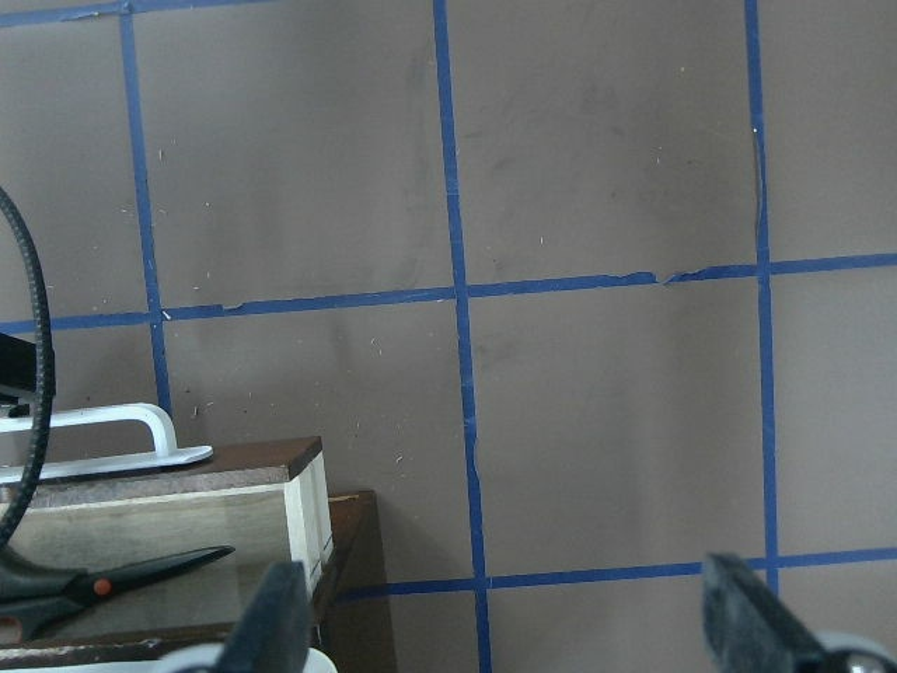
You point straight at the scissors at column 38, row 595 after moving 25.0 centimeters left and 11.0 centimeters down.
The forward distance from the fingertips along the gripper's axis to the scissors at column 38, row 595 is 19.7 centimeters.
